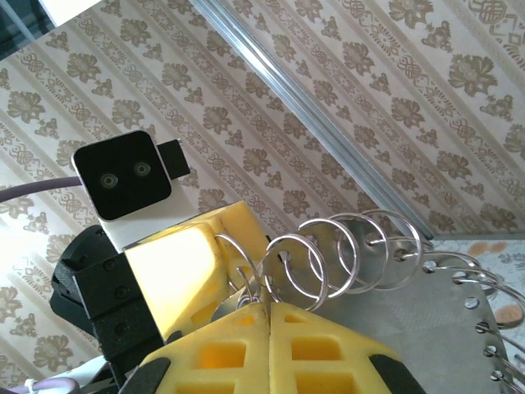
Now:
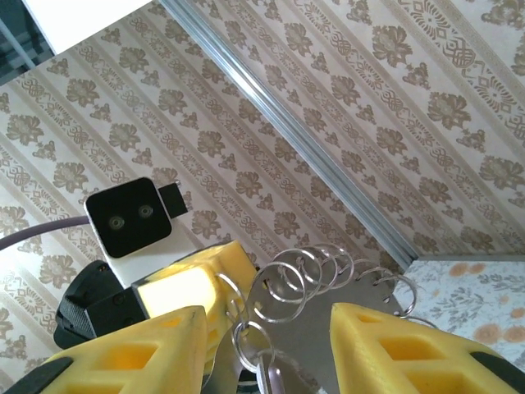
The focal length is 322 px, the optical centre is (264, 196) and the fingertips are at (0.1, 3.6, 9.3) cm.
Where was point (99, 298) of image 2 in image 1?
[92, 263]
